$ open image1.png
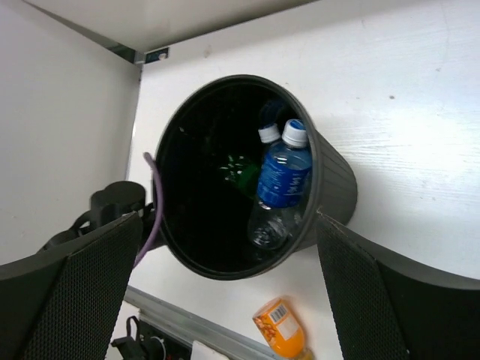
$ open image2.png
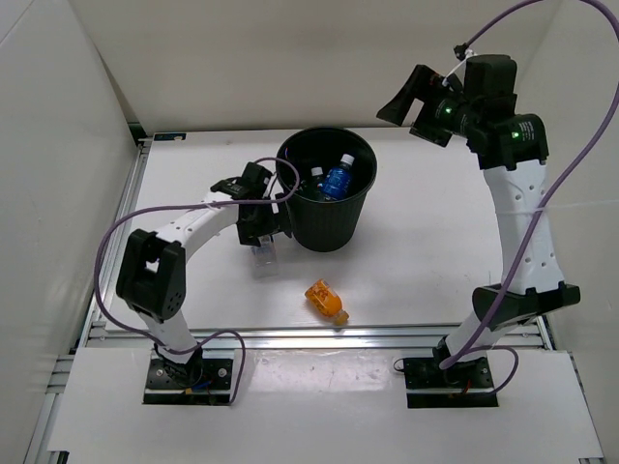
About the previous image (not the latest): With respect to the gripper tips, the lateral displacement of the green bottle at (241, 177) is 7 mm to the right.
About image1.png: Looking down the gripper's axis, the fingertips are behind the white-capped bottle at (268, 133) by 258 mm.
